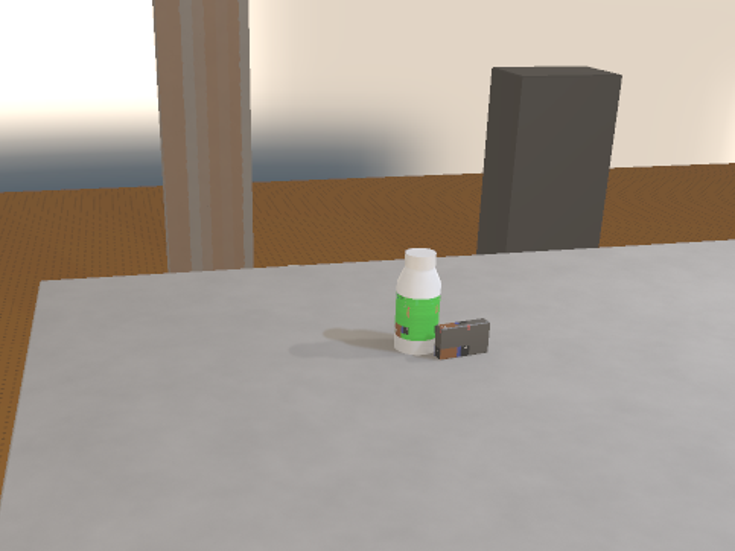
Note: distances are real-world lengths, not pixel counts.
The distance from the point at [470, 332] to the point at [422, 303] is 57 mm.
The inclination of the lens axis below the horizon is 19°.
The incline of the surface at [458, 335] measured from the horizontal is 89°.
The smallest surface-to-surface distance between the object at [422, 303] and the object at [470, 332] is 6 mm.
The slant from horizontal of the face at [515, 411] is 0°.
